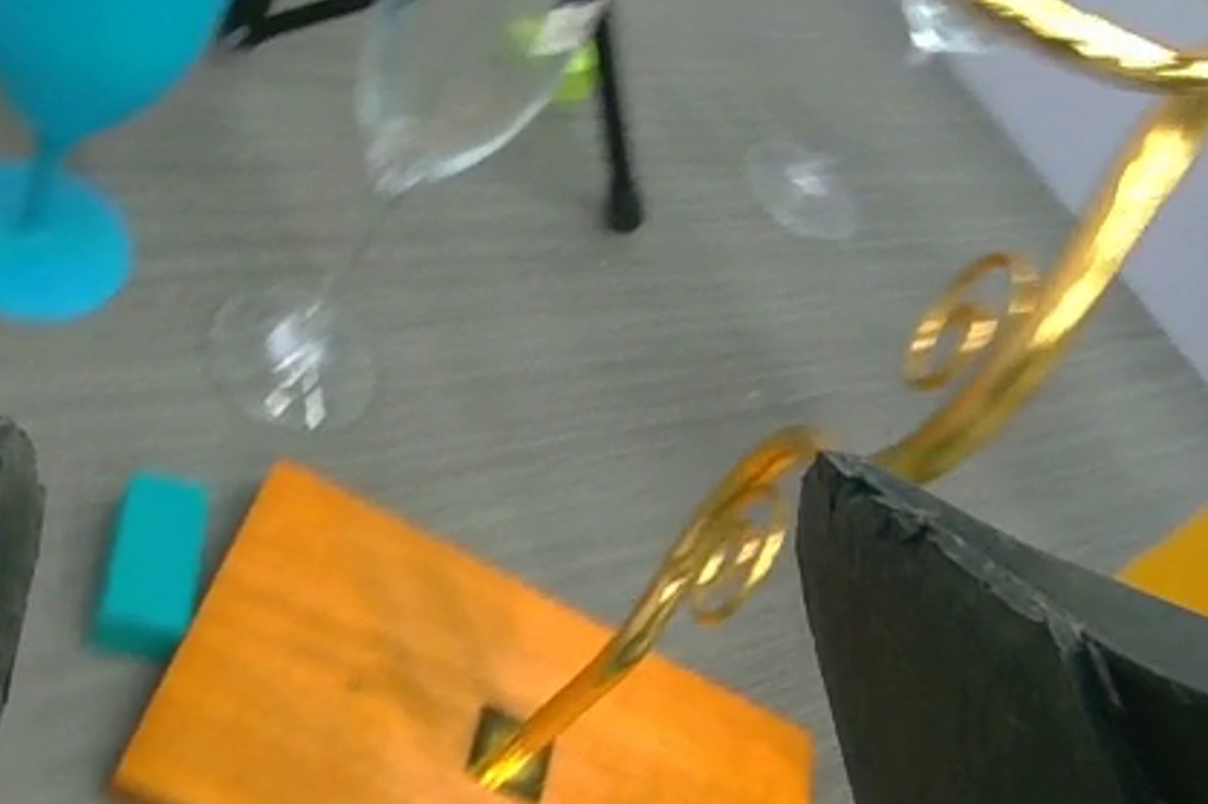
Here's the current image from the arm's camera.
Query: From the camera, how far is the small teal block at (154, 556), in inches? Roughly is fine. Return JSON.
Result: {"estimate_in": 15}
Query: the small teal block at (154, 556) how wide
Answer in inches. Roughly is fine. Return JSON.
Result: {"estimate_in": 1}
Query: Can you estimate how long the small teal block at (154, 556) is, in inches? Roughly is fine. Return JSON.
Result: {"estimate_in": 2}
